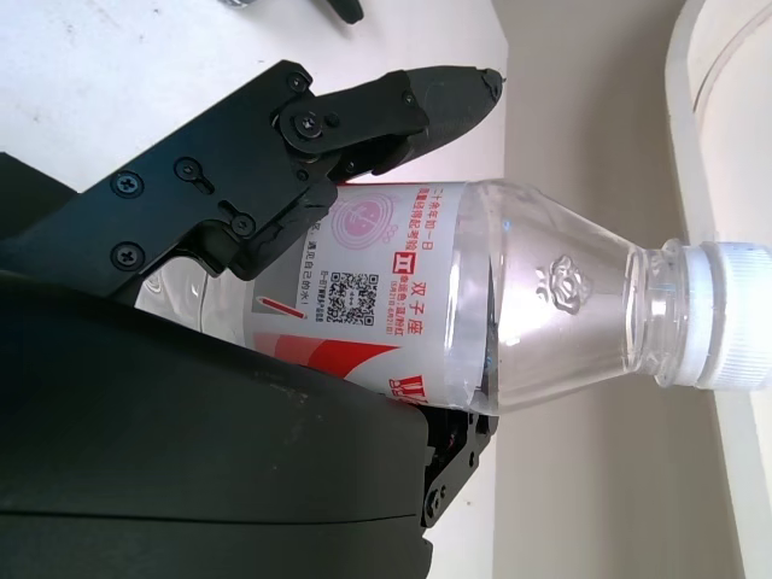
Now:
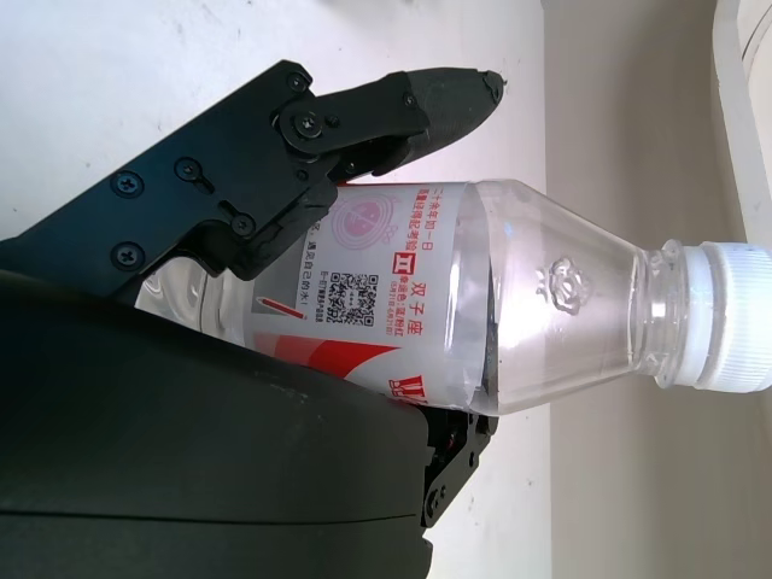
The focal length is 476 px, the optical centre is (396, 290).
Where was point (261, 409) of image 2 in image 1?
on the gripper
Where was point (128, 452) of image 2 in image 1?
on the gripper
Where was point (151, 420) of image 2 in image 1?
on the gripper
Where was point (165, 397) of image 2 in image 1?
on the gripper
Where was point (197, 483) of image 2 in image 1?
on the gripper
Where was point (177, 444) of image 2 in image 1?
on the gripper
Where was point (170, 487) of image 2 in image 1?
on the gripper
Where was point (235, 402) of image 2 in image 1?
on the gripper
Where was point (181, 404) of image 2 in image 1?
on the gripper
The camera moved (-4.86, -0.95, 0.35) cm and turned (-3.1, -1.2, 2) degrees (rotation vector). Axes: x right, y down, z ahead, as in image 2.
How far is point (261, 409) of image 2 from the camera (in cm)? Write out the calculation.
Match in image 1: it moves with the camera, so can't triangulate
Depth ~ 6.3 cm
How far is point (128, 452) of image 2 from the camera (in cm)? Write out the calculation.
Match in image 1: it moves with the camera, so can't triangulate
Depth ~ 5.1 cm
